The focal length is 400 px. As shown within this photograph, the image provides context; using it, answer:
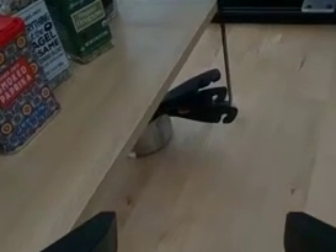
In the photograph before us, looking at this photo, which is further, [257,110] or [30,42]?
[257,110]

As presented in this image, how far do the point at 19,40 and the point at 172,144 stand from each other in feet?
0.829

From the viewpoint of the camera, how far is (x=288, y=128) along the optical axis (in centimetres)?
48.6

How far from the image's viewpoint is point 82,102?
34.0cm

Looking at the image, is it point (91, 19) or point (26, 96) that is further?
point (91, 19)

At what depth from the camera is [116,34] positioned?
1.394ft

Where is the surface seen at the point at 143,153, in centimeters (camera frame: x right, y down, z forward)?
(-3.1, 3.4, 49.1)

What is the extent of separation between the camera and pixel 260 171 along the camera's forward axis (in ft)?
1.445

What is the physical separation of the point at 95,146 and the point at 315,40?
458mm

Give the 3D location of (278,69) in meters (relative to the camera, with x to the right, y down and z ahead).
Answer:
(0.160, -0.081, 0.585)

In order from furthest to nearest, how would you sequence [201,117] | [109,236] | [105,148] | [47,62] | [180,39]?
[201,117], [180,39], [47,62], [105,148], [109,236]

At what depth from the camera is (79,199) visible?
0.834 ft

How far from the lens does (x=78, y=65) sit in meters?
0.388

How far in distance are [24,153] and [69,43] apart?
0.127 meters

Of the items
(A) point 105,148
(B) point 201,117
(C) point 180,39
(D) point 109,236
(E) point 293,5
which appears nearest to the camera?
(D) point 109,236

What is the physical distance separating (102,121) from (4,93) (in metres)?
0.074

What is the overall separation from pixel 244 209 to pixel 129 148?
0.552ft

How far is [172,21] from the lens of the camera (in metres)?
0.424

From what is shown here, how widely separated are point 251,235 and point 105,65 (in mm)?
214

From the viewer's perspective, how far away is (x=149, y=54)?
0.382m

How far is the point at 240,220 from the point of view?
1.295 ft

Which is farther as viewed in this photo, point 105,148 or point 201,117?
point 201,117

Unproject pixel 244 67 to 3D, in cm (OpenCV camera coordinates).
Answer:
(11.3, -8.7, 60.4)
